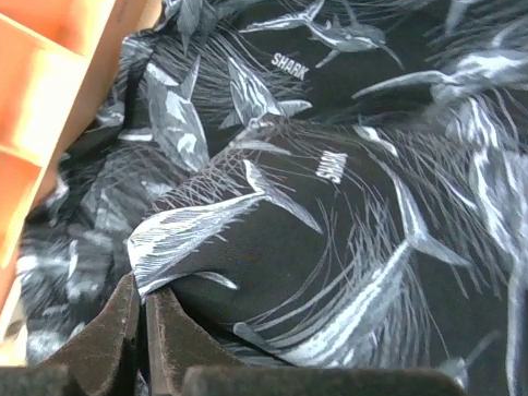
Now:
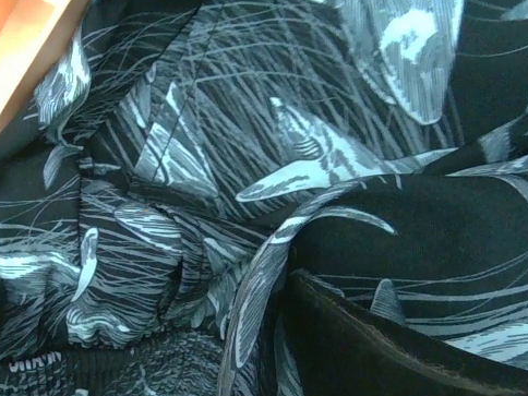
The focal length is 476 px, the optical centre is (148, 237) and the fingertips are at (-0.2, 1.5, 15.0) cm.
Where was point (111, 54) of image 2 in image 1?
[71, 180]
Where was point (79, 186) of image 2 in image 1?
[66, 225]
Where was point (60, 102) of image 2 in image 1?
[55, 198]
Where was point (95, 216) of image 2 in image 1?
[74, 235]
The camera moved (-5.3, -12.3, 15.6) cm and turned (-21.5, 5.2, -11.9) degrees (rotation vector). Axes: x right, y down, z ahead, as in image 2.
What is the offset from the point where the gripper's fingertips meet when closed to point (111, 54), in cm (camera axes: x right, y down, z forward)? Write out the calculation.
Same point in image 1: (71, 180)
Lens distortion: small
Without the rotation = (71, 180) rotated by (21.5, -5.2, 11.9) degrees = (48, -45)
Parallax in y = -45 - 54 = -99 px
Pixels from centre = -45 - 237 = -282 px
Depth = (focal length * move down - pixels from centre * move ahead) / parallax = (476 * (-12.3) - (-282) * 15.6) / (-99) = (-5854.8 - (-4399.2)) / (-99) = -1455.6 / (-99) = 14.7 cm
Right of the camera = (x - centre x) * depth / focal length = (111 - 148) * 14.7 / 476 = -1.1 cm
Down from the camera = (y - centre y) * depth / focal length = (54 - 237) * 14.7 / 476 = -5.7 cm
From the fingertips = (right, down, depth) - fingertips = (-1.1, -5.7, 14.7) - (-0.2, 1.5, 15.0) = (-0.9, -7.2, -0.3) cm
If I closed now, would that point be between the fingertips? no
